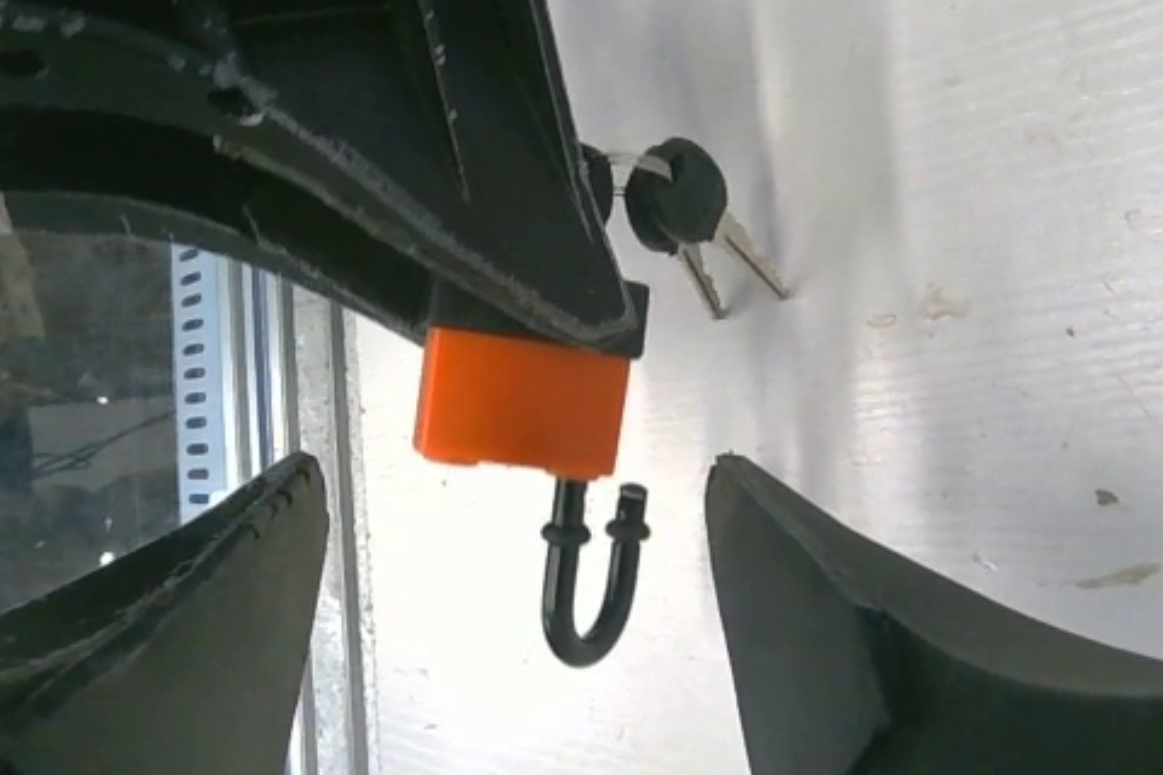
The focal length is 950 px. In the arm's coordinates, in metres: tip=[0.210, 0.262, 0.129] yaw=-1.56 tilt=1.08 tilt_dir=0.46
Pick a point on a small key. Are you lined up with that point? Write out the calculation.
Small key: at (677, 190)
Where the gripper would land, going straight down: (806, 446)
Gap right in the picture ≈ -0.007 m
Gap up in the picture ≈ 0.058 m
Picture right, in the arm's axes = (cos(yaw), sin(yaw)) = (cos(-1.56), sin(-1.56)) = (0.011, -1.000)
Picture up, in the arm's axes = (-sin(yaw), cos(yaw)) = (1.000, 0.011)
Move = gap right * picture right + gap up * picture up = -0.007 * (0.011, -1.000) + 0.058 * (1.000, 0.011) = (0.058, 0.008) m
New position = tip + move = (0.210, 0.262) + (0.058, 0.008) = (0.268, 0.270) m
Length of the move = sqrt(0.058^2 + 0.008^2) = 0.059 m
Lined up (within 0.02 m)? 0.059 >= 0.02, so no
